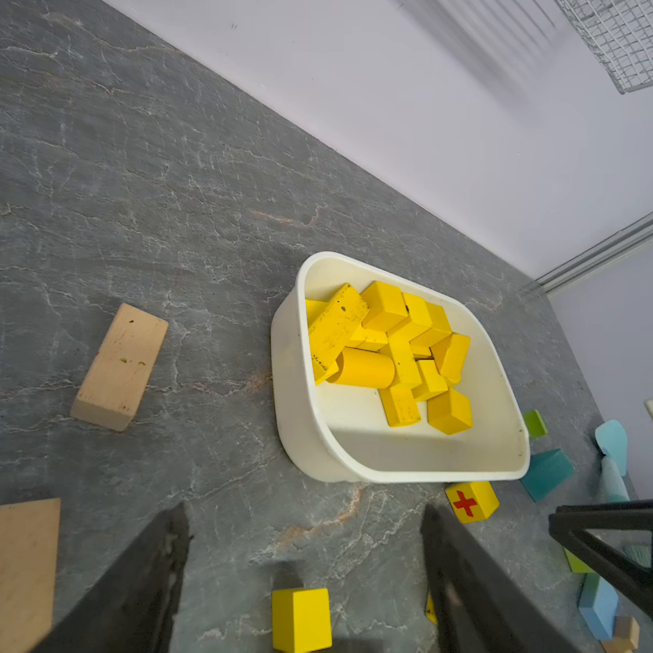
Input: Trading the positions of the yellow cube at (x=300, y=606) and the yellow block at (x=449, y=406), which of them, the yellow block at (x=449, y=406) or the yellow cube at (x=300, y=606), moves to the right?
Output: the yellow cube
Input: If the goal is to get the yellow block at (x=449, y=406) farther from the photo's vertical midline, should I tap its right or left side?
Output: left
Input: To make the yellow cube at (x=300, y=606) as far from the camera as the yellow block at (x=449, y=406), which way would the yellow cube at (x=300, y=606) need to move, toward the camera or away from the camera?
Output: away from the camera
